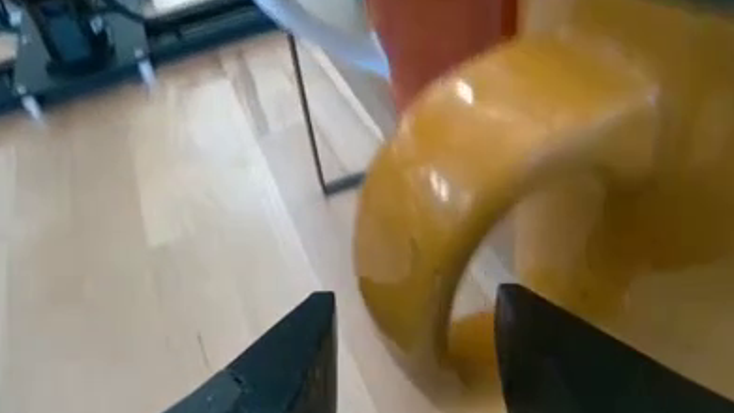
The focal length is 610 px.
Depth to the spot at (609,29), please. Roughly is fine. I'd say 0.08 meters.
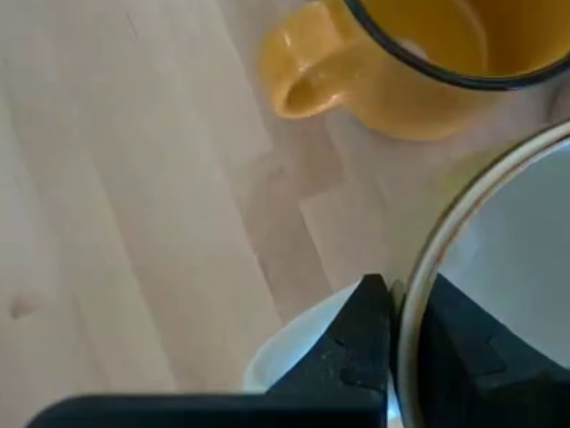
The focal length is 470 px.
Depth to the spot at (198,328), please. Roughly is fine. I'd say 0.38 meters.
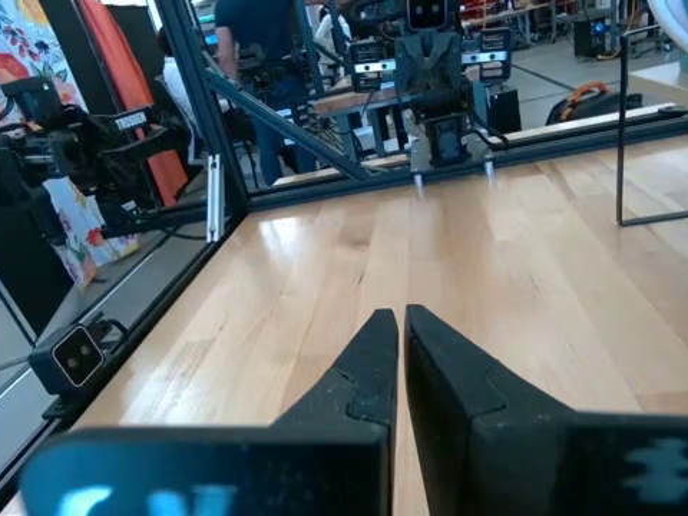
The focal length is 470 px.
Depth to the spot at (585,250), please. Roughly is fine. I'd say 0.44 meters.
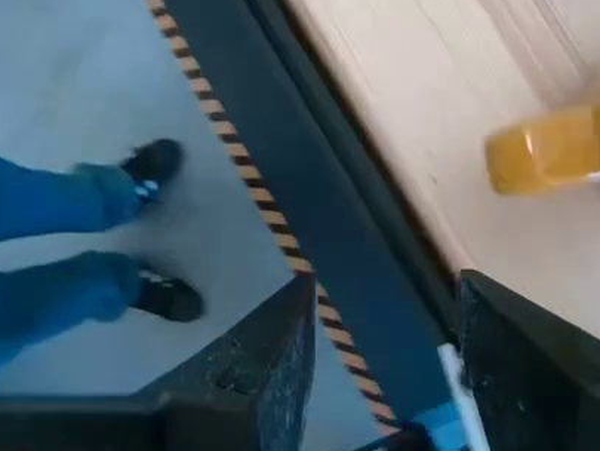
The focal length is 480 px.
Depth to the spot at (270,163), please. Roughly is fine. I'd say 0.27 meters.
